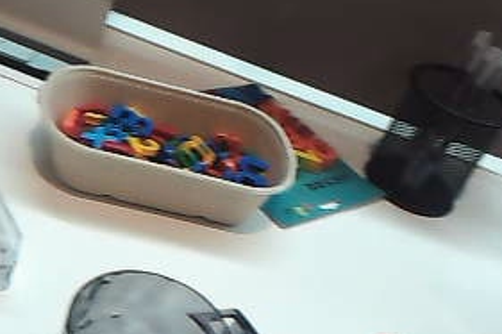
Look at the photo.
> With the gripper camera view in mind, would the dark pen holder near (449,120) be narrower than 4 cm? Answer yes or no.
no
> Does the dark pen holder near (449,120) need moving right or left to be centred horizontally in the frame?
left
